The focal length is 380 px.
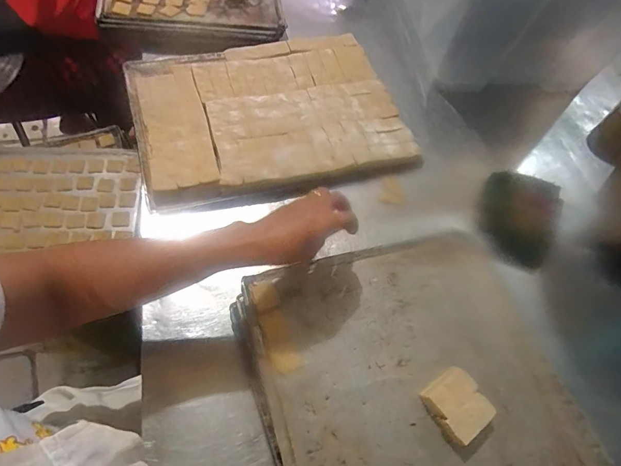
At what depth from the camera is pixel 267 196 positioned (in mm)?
588

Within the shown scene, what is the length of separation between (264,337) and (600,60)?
76.5cm

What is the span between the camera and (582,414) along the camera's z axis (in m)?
0.455

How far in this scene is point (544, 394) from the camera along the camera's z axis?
18.09 inches

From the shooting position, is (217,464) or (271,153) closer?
(217,464)

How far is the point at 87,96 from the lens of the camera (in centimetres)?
106.3

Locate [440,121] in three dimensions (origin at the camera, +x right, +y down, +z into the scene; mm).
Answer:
(231, -199, 721)

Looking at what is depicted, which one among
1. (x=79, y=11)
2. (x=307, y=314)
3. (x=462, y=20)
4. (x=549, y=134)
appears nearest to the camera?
(x=307, y=314)

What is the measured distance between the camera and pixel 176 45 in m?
0.725

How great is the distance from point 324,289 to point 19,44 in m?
0.937

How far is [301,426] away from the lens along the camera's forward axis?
1.347ft

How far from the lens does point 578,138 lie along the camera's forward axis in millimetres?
739

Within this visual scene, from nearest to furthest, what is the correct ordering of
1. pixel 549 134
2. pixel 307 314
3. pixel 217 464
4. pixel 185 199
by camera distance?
1. pixel 217 464
2. pixel 307 314
3. pixel 185 199
4. pixel 549 134

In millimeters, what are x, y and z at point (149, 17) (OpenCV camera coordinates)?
(-293, -390, 697)

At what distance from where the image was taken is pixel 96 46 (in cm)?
96.2

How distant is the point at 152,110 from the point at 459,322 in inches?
21.72

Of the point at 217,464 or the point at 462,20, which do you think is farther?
the point at 462,20

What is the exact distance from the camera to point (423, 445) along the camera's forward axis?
425 millimetres

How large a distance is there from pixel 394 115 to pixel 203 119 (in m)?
0.322

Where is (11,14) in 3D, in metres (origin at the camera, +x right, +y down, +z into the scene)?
(-0.637, -0.464, 0.799)

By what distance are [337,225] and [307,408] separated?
0.207m

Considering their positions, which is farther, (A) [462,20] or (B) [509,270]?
(A) [462,20]

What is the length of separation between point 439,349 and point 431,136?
15.29 inches
